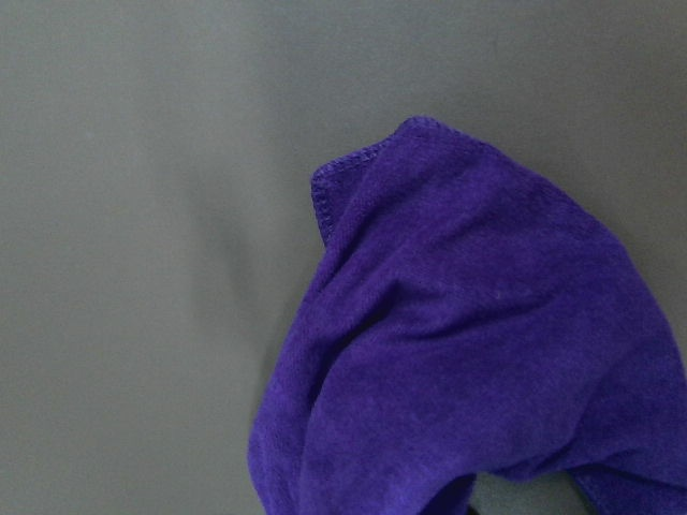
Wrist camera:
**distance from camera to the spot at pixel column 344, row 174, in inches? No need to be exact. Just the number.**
8

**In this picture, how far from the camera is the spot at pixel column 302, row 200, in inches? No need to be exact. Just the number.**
8

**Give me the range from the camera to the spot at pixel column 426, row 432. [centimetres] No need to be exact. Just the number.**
15

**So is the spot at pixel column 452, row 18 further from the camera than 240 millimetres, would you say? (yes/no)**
No.

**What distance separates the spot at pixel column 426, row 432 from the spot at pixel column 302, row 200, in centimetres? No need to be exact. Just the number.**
10

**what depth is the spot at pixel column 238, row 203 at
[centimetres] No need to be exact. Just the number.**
21

